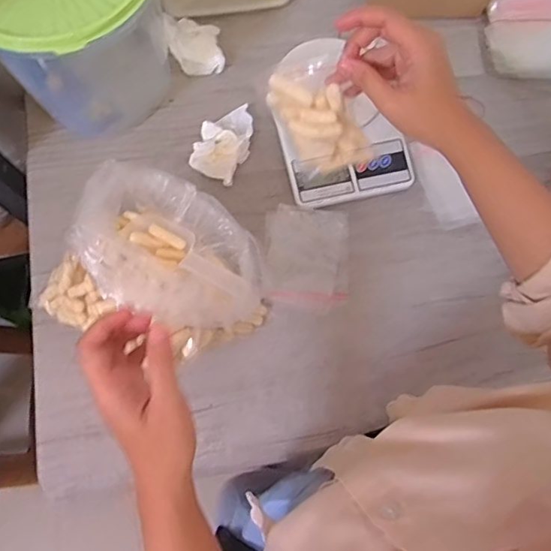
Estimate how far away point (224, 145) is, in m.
0.608
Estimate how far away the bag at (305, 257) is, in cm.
57.9
